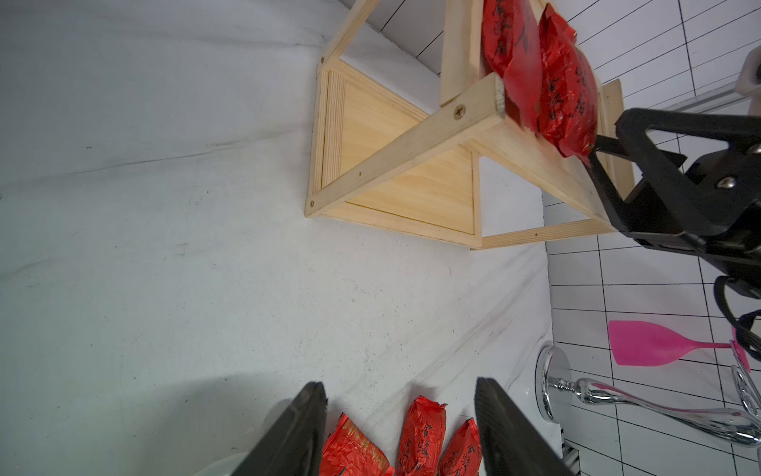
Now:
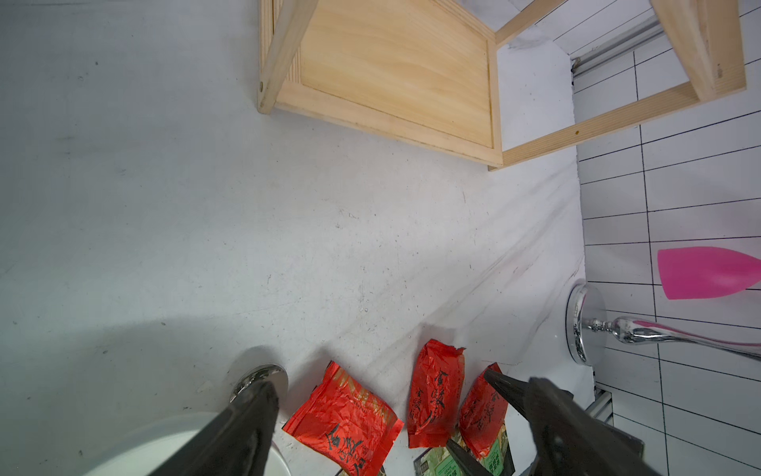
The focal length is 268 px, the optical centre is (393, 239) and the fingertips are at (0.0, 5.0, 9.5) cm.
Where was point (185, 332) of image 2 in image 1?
[239, 386]
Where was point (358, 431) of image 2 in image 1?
[359, 474]
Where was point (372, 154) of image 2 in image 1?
[382, 242]
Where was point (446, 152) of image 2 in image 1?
[438, 240]
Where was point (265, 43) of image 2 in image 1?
[316, 171]
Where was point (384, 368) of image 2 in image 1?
[381, 420]
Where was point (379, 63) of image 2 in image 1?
[392, 178]
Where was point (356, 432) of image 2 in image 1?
[358, 474]
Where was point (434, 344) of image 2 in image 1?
[422, 400]
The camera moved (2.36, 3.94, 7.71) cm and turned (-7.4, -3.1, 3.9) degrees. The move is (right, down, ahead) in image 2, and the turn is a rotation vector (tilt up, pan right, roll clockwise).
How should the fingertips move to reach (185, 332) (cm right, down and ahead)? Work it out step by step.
In image 1: (239, 386)
Lens distortion: small
Corrected for the turn = (239, 386) rotated by (7.4, 3.1, -3.9) degrees = (274, 349)
Shift in x = 274 − 185 = 89 px
Pixels from centre = 274 − 393 = -119 px
Depth = (focal length × move right − pixels from centre × move ahead) / shift = (268 × 2.36 − (-119) × 7.71) / 89 = (632.48 − (-917.49)) / 89 = 1549.97 / 89 = 17.4 cm
Right of the camera ≈ -13.6 cm
Down from the camera ≈ 5.7 cm
Offset = (right, down, depth) − fingertips = (-13.6, 5.7, 17.4) − (0.0, 5.0, 9.5) = (-13.6, 0.7, 7.9) cm
Between the fingers? no
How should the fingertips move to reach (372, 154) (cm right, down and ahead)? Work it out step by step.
In image 1: (382, 242)
Lens distortion: small, but non-square pixels can throw off triangulation
Estimated depth ≈ 27.0 cm
Right of the camera ≈ -2.1 cm
Down from the camera ≈ -8.1 cm
Offset = (right, down, depth) − fingertips = (-2.1, -8.1, 27.0) − (0.0, 5.0, 9.5) = (-2.1, -13.1, 17.5) cm
Between the fingers? no
